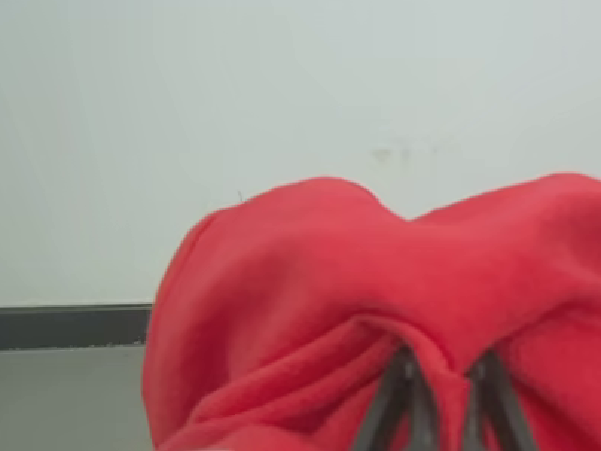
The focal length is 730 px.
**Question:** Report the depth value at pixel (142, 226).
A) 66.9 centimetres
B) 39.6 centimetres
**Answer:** A

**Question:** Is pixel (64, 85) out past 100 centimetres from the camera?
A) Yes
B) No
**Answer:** B

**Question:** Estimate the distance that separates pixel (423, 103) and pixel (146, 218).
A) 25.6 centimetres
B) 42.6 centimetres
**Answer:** A

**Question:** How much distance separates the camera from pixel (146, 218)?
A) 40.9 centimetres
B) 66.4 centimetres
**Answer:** B

